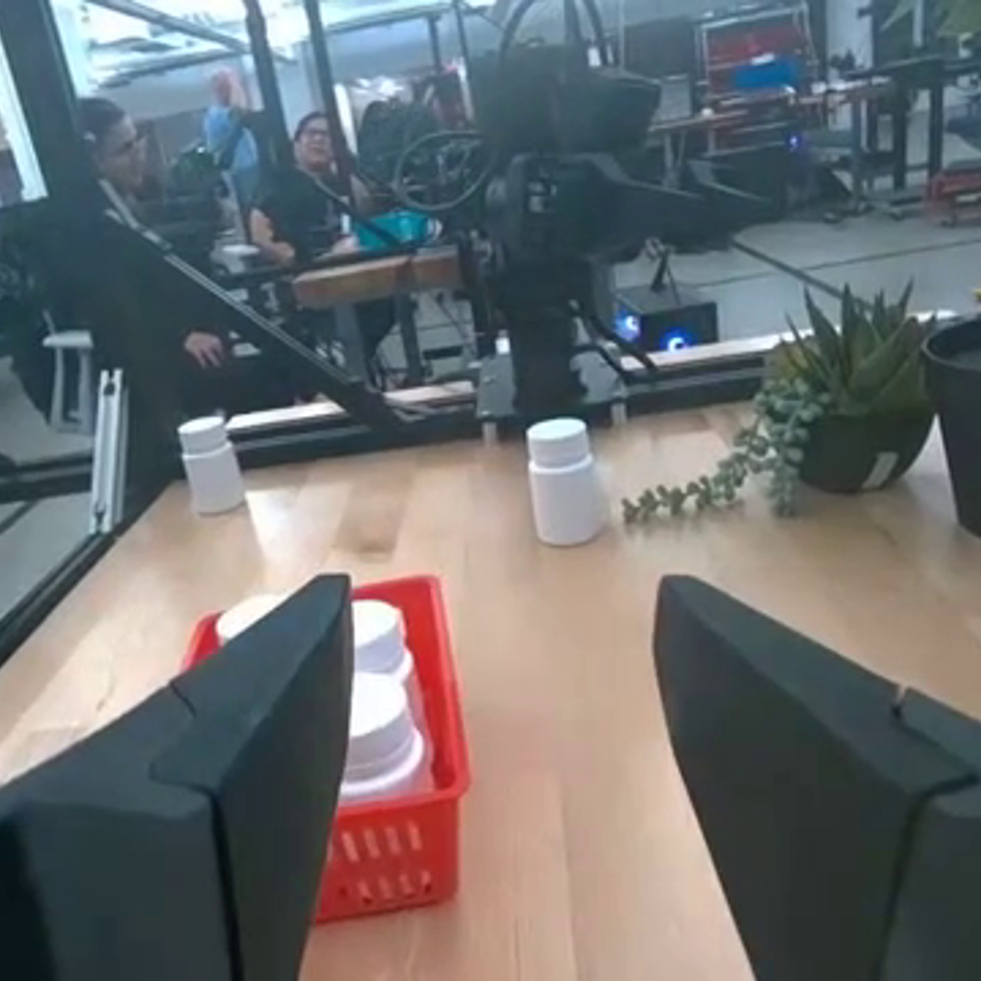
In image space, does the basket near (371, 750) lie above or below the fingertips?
below
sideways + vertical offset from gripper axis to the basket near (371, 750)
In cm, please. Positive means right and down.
(-2.7, 12.1)
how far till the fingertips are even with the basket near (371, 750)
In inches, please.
5.5
